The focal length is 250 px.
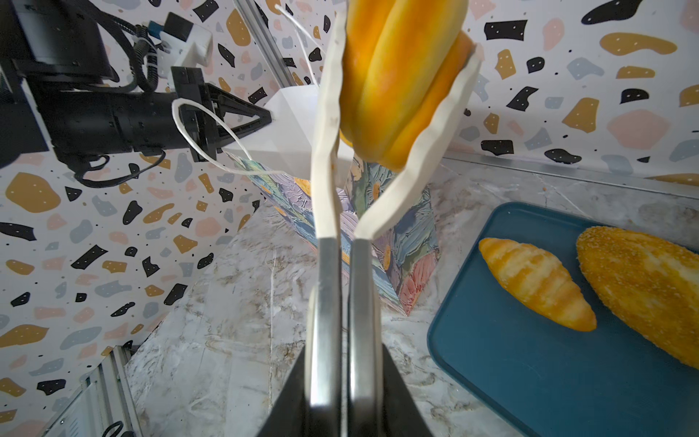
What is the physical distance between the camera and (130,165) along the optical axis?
50.8 cm

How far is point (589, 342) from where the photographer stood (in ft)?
0.900

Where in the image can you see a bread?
(397, 83)

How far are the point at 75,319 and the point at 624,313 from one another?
897 mm

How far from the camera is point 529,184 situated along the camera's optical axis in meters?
0.416

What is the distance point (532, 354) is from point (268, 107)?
43.5 cm

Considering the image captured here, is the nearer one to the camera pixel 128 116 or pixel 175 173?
pixel 128 116

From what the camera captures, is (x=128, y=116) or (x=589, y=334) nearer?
(x=128, y=116)

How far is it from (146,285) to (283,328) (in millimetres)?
397

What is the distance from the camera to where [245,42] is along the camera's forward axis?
1.983ft

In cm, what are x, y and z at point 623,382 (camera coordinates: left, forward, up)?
(-28.5, 24.9, -15.8)

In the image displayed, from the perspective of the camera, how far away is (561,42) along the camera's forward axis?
1.059 feet

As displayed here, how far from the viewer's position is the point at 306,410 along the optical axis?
2.48 inches

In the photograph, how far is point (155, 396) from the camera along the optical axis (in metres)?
0.455

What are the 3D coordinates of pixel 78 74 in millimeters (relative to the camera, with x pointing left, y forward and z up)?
(238, 219, 119)

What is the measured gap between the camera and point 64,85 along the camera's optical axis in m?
0.223

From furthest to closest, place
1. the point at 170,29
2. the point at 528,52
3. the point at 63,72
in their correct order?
the point at 528,52, the point at 170,29, the point at 63,72

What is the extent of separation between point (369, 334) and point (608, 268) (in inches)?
13.86
